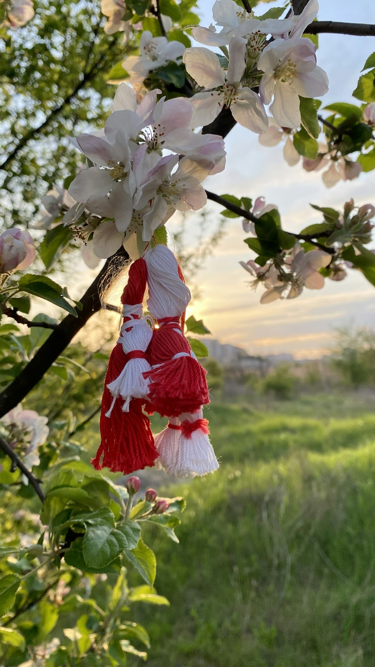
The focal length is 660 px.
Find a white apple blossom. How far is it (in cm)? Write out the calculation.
Pixel: (224, 87)
Edges: (196, 47), (258, 133)
Size in the image = √((258 − 196)² + (133 − 47)²) = 106 px
True size ≈ 4.5 cm
Distance from the camera = focal length × true size ÷ size in the image = 660 × 4.5 ÷ 106 = 28.0 cm
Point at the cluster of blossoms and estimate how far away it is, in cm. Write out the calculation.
Pixel: (141, 170)
Edges: (85, 239), (192, 105)
Size in the image = √((192 − 85)² + (239 − 105)²) = 171 px
True size ≈ 6.8 cm
Distance from the camera = focal length × true size ÷ size in the image = 660 × 6.8 ÷ 171 = 26.2 cm
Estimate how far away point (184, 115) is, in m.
0.259
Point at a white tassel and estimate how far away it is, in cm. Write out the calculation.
Pixel: (134, 365)
Edges: (125, 411), (139, 319)
Size in the image = √((139 − 125)² + (411 − 319)²) = 93 px
True size ≈ 3.6 cm
Distance from the camera = focal length × true size ÷ size in the image = 660 × 3.6 ÷ 93 = 25.5 cm
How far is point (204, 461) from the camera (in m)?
0.250
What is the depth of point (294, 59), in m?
0.268
